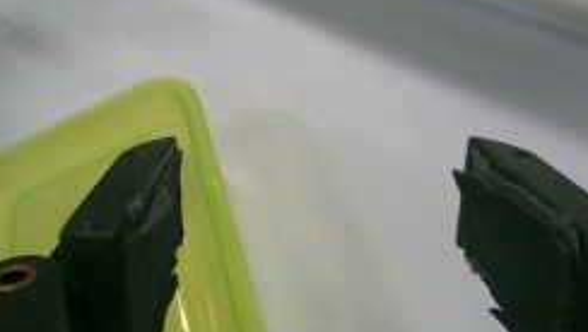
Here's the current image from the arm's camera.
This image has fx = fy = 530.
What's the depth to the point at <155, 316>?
Around 8.2 centimeters
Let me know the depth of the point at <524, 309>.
Around 8.4 centimeters
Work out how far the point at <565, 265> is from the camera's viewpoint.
Around 7.3 centimeters
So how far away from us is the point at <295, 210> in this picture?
Around 22.1 centimeters
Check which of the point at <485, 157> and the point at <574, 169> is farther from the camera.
The point at <574, 169>
